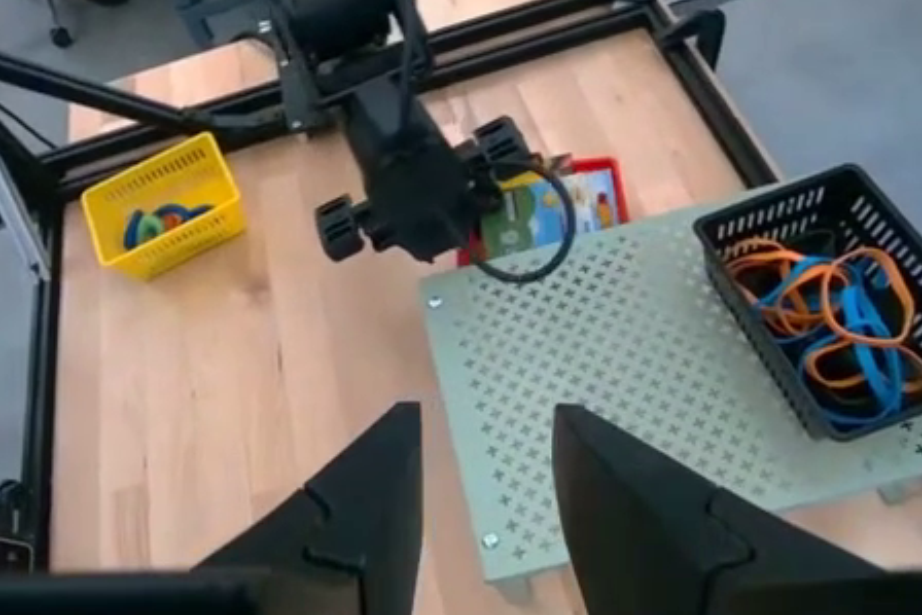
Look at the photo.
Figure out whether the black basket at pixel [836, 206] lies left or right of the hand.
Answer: right
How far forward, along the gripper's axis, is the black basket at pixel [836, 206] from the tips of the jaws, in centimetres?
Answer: ~33.8 centimetres
